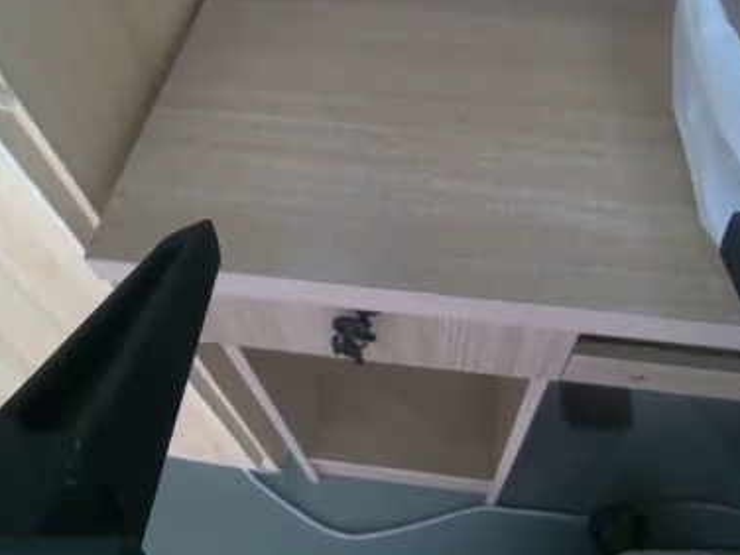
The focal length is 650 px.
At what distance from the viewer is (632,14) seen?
0.52m

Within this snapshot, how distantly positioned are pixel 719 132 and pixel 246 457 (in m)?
0.74

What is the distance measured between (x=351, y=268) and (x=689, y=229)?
0.22m

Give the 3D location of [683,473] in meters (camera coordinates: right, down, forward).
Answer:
(0.499, 0.311, 1.016)

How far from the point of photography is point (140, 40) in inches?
18.97

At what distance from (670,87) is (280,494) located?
32.84 inches

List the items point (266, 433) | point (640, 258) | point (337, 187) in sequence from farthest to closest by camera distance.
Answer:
point (266, 433) > point (337, 187) > point (640, 258)

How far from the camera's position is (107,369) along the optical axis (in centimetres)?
9.9

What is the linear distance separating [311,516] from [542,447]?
14.93 inches

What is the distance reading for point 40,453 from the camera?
0.270 ft

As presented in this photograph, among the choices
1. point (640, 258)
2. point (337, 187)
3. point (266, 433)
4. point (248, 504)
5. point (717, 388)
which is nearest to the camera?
point (640, 258)

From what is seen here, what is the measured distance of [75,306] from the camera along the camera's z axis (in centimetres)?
56.7

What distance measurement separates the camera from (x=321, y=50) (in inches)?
20.19

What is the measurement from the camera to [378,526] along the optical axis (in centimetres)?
101.3

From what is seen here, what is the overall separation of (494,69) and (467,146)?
0.08 m

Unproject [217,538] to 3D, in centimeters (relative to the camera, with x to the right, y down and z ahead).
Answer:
(-23.0, 39.8, 102.3)

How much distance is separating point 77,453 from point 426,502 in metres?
1.01

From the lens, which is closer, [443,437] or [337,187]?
[337,187]

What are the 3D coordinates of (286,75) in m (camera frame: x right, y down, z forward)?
(-0.062, -0.152, 0.499)

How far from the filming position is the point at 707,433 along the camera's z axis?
41.08 inches

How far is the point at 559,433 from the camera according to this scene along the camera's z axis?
1.06 m

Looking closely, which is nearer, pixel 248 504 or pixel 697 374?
pixel 697 374

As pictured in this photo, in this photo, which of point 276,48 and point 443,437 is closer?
point 276,48
